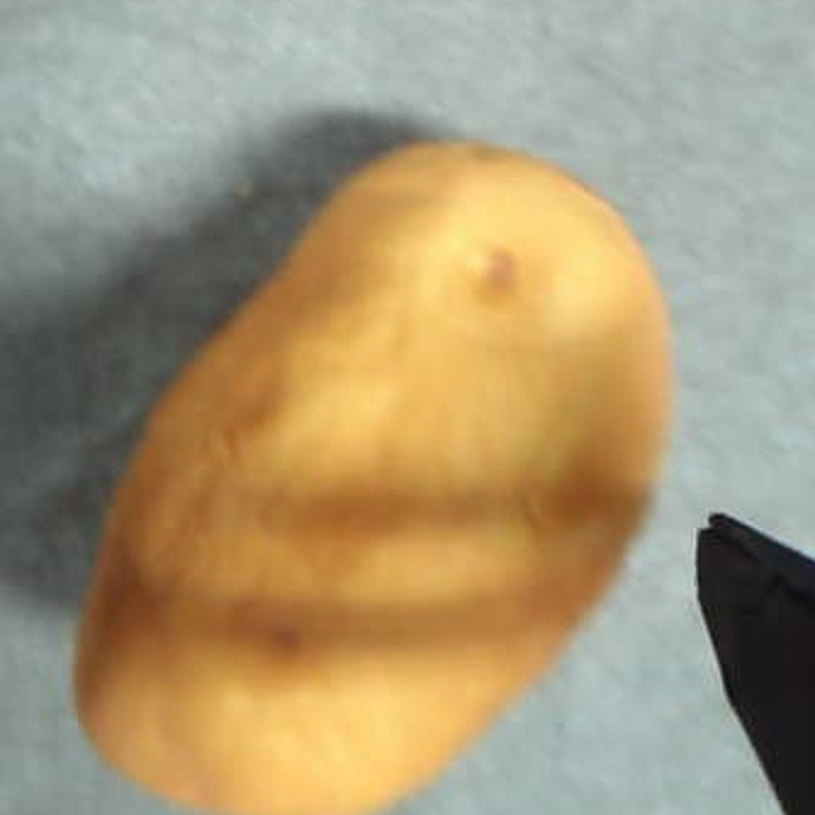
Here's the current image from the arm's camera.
The span of the potato from edge to edge is fifty-seven millimetres.
